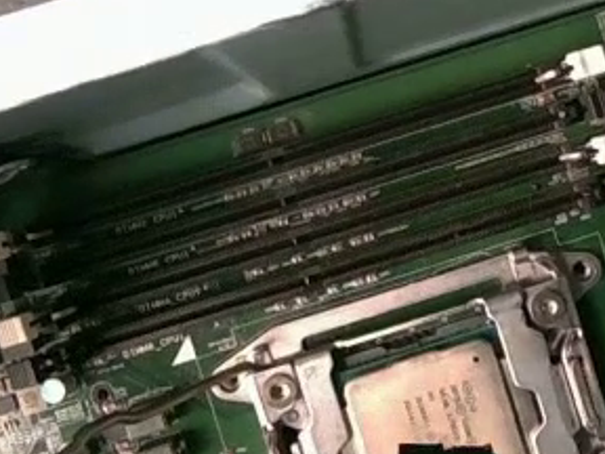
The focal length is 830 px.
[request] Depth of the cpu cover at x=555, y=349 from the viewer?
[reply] 20.5 cm
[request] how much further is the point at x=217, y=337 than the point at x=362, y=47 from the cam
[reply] 5.1 cm
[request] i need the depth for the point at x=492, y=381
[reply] 20.3 cm
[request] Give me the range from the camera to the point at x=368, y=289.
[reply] 21.1 cm
